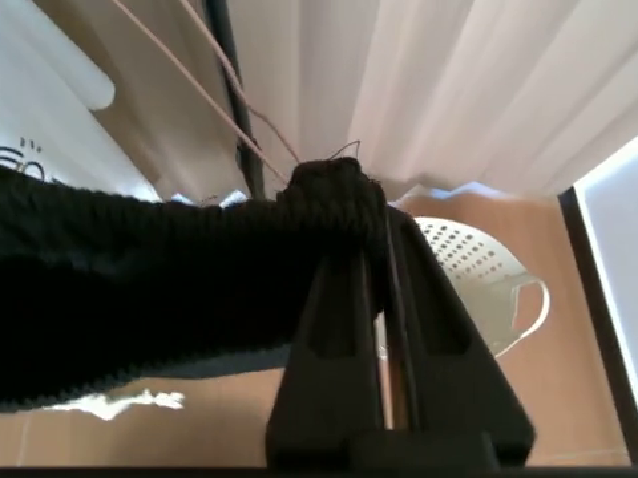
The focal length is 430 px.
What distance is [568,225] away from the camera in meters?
1.450

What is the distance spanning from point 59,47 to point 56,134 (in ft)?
0.384

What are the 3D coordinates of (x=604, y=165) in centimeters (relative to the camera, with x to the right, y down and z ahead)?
(84.9, -22.1, 124.9)

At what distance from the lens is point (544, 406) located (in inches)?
49.06

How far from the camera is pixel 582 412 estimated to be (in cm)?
124.8

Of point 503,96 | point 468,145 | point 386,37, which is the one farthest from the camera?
point 468,145

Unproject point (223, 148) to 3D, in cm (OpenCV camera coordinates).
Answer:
(-24.2, -23.3, 111.7)

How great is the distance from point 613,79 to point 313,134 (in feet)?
2.194

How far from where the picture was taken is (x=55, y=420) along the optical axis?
1.175 metres

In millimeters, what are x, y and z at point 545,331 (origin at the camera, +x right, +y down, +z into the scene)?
(713, 290, 1332)

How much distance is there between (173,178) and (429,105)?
636 millimetres

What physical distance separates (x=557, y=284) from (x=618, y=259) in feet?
0.699

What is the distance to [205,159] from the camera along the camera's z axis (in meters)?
1.114

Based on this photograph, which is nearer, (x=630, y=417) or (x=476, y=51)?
(x=476, y=51)

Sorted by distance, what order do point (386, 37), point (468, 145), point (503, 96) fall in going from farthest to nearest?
point (468, 145)
point (503, 96)
point (386, 37)

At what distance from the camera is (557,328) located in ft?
4.388

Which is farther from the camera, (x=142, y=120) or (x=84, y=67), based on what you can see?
(x=142, y=120)

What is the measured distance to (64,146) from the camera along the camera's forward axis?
611 mm

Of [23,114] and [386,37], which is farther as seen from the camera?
[386,37]

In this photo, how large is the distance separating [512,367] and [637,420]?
0.357 meters

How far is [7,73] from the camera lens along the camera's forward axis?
1.622 ft

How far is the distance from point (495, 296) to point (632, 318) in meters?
0.429

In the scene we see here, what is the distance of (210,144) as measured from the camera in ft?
3.509
